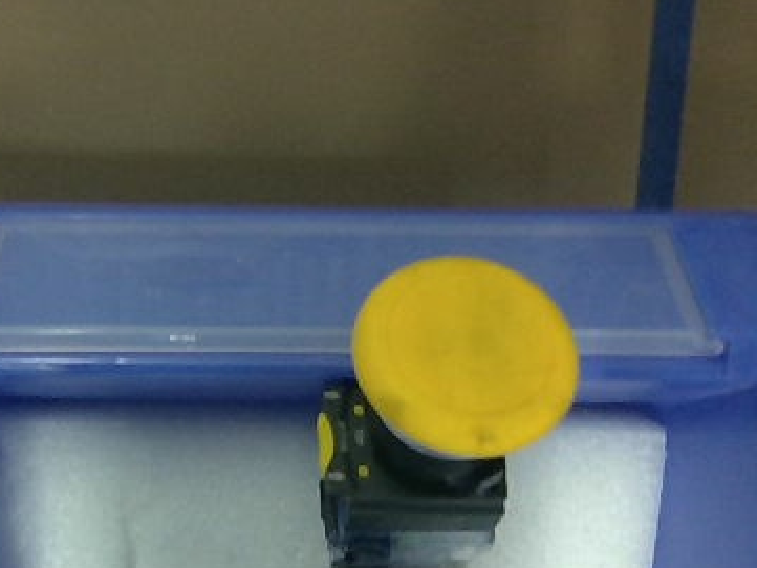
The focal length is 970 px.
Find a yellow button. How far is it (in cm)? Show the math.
Location: (462, 348)
Opposite edges: (353, 357), (577, 357)
Apparent size = 577 - 353 = 224 px
Physical size: about 3.7 cm
Depth = focal length * physical size / apparent size = 970 * 3.7 / 224 = 16.0 cm
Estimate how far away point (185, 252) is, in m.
0.205
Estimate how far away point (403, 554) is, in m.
0.215
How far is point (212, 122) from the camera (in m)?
0.251
